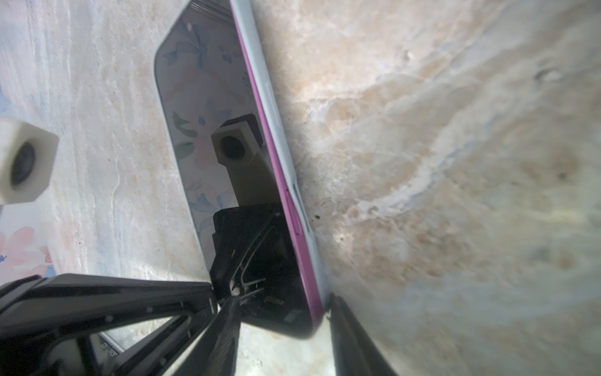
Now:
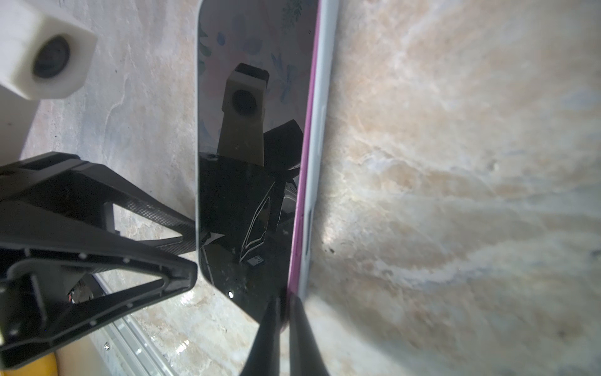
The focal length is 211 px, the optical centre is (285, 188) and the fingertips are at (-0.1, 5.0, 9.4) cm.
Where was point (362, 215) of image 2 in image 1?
[326, 166]
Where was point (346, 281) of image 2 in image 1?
[342, 241]
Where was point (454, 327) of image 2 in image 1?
[460, 231]
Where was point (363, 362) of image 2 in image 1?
[396, 324]
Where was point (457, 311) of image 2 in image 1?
[453, 211]
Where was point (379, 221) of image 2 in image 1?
[343, 163]
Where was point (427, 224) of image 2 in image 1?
[383, 141]
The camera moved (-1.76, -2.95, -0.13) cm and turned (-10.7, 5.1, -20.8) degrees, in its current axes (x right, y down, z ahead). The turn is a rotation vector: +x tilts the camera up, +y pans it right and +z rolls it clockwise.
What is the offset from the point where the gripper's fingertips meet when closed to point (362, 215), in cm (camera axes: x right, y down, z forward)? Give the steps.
Match in image 1: (326, 166)
Lens distortion: small
With the camera's turn undone = (326, 166) rotated by (10.7, -5.1, 20.8) degrees = (320, 140)
Disparity in y = 140 - 215 = -75 px
Pixels from centre = 140 - 188 = -48 px
Depth = (focal length * move down - pixels from centre * move ahead) / disparity = (211 * (-2.95) - (-48) * (-0.13)) / (-75) = (-622.45 - 6.24) / (-75) = -628.69 / (-75) = 8.4 cm
Right of the camera = (x - centre x) * depth / focal length = (362 - 285) * 8.4 / 211 = 3.1 cm
Down from the camera = (y - centre y) * depth / focal length = (215 - 188) * 8.4 / 211 = 1.1 cm
Offset = (right, down, depth) - fingertips = (3.1, 1.1, 8.4) - (-0.1, 5.0, 9.4) = (3.2, -3.9, -1.0) cm
If I closed now, would that point be between the fingertips? no
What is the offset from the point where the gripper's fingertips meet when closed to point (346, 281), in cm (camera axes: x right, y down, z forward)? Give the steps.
Match in image 1: (342, 241)
Lens distortion: small
With the camera's turn undone = (342, 241) rotated by (10.7, -5.1, 20.8) degrees = (307, 213)
Disparity in y = 213 - 281 = -68 px
Pixels from centre = 213 - 188 = 25 px
Depth = (focal length * move down - pixels from centre * move ahead) / disparity = (211 * (-2.95) - 25 * (-0.13)) / (-68) = (-622.45 - (-3.25)) / (-68) = -619.2 / (-68) = 9.1 cm
Right of the camera ≈ 2.6 cm
Down from the camera ≈ 3.8 cm
Offset = (right, down, depth) - fingertips = (2.6, 3.8, 9.1) - (-0.1, 5.0, 9.4) = (2.7, -1.2, -0.3) cm
If I closed now, would that point be between the fingertips? maybe
